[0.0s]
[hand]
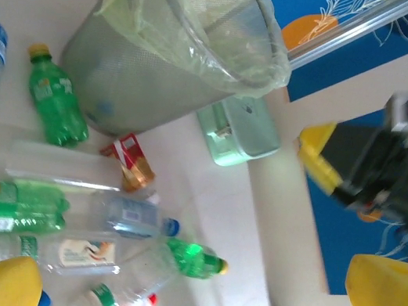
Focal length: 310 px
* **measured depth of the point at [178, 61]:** 36 cm.
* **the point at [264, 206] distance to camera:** 91 cm.
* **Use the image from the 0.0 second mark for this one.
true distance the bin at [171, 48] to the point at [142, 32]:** 4 cm.
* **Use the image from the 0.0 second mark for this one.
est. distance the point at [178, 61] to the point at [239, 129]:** 39 cm.
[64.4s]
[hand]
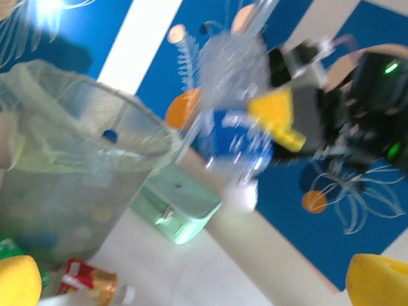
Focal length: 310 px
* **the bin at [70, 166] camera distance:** 41 cm.
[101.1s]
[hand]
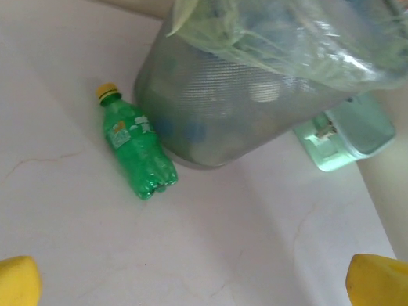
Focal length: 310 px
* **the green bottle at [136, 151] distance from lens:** 38 cm.
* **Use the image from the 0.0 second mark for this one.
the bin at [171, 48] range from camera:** 35 cm.
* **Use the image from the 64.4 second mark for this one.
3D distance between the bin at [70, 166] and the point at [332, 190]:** 65 cm.
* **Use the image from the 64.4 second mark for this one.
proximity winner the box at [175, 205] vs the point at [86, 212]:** The point at [86, 212].
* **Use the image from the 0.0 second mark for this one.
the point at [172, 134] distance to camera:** 68 cm.
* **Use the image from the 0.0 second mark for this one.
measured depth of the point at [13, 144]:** 37 cm.
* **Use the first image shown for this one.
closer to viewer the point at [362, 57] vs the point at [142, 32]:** The point at [142, 32].
